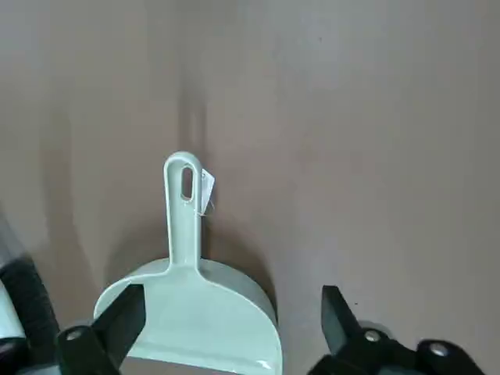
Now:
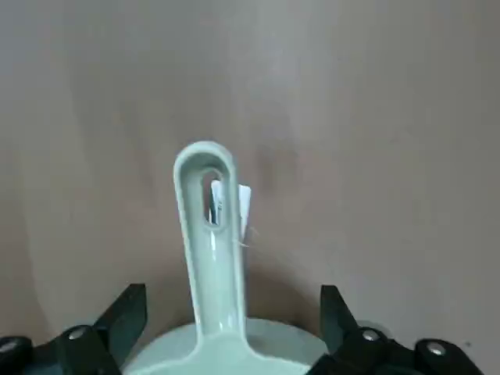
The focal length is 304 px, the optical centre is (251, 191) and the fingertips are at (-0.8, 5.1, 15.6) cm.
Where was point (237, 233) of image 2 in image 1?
[197, 208]
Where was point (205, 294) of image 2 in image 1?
[177, 238]
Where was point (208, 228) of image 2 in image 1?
[183, 201]
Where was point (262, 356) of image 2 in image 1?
[208, 281]
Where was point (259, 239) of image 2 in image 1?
[220, 211]
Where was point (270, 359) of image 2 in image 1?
[213, 284]
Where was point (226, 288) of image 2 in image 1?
[190, 238]
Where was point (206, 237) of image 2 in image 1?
[181, 206]
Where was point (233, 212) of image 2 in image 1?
[196, 196]
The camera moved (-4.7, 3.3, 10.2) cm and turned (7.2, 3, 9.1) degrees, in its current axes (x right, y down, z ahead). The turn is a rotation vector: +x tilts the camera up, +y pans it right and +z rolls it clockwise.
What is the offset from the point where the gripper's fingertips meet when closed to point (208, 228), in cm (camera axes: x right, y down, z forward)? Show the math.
Same point in image 1: (183, 201)
Lens distortion: small
With the camera's turn undone = (183, 201) rotated by (-7.2, -3, -9.1) degrees = (171, 252)
Shift in x = 171 - 208 = -37 px
Pixels from centre = 171 - 251 = -80 px
Depth = (focal length * move right - pixels from centre * move ahead) / shift = (304 * (-4.7) - (-80) * 10.2) / (-37) = (-1428.8 - (-816)) / (-37) = -612.8 / (-37) = 16.6 cm
Right of the camera = (x - centre x) * depth / focal length = (208 - 251) * 16.6 / 304 = -2.3 cm
Down from the camera = (y - centre y) * depth / focal length = (228 - 191) * 16.6 / 304 = 2.0 cm
From the fingertips = (right, down, depth) - fingertips = (-2.3, 2.0, 16.6) - (-0.8, 5.1, 15.6) = (-1.5, -3.1, 1.0) cm
Would the fingertips close on that exact spot? no
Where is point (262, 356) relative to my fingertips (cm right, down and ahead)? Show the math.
Same point in image 1: (208, 281)
Lens distortion: small
With the camera's turn undone = (208, 281) rotated by (-7.2, -3, -9.1) degrees = (208, 333)
Shift in x = 208 - 262 = -54 px
Pixels from centre = 208 - 251 = -43 px
Depth = (focal length * move right - pixels from centre * move ahead) / shift = (304 * (-4.7) - (-43) * 10.2) / (-54) = (-1428.8 - (-438.6)) / (-54) = -990.2 / (-54) = 18.3 cm
Right of the camera = (x - centre x) * depth / focal length = (262 - 251) * 18.3 / 304 = 0.7 cm
Down from the camera = (y - centre y) * depth / focal length = (356 - 191) * 18.3 / 304 = 9.9 cm
From the fingertips = (right, down, depth) - fingertips = (0.7, 9.9, 18.3) - (-0.8, 5.1, 15.6) = (1.5, 4.8, 2.7) cm
Would the fingertips close on that exact spot? no
